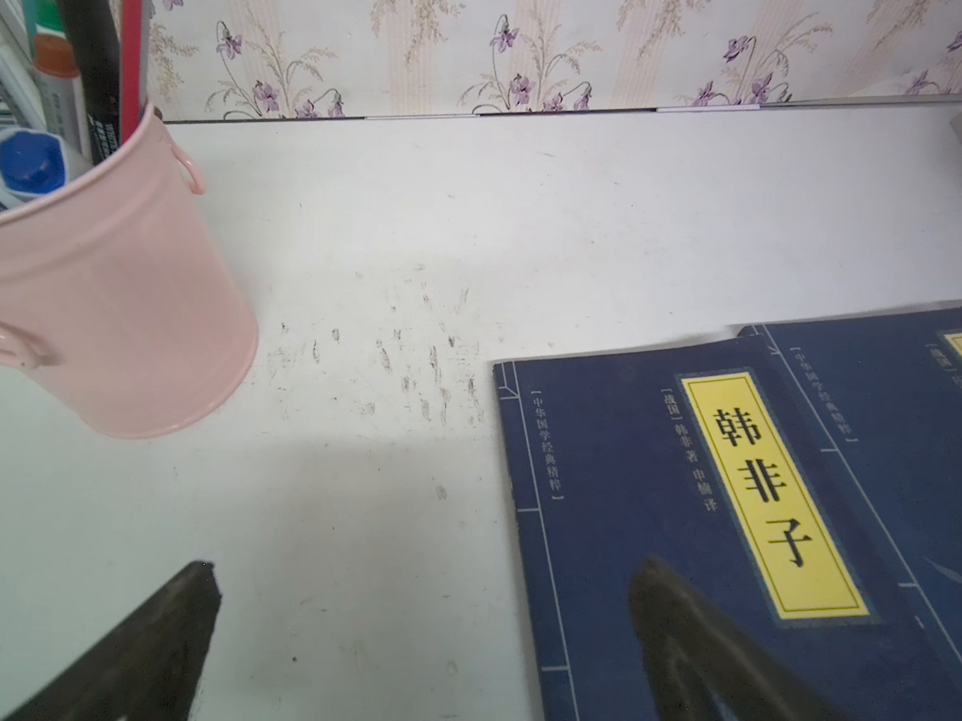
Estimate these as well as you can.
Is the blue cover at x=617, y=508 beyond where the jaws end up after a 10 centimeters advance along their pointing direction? Nope.
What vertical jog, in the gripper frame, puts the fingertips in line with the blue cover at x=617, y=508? Down: 4.3 centimeters.
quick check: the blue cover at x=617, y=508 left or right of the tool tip Right.
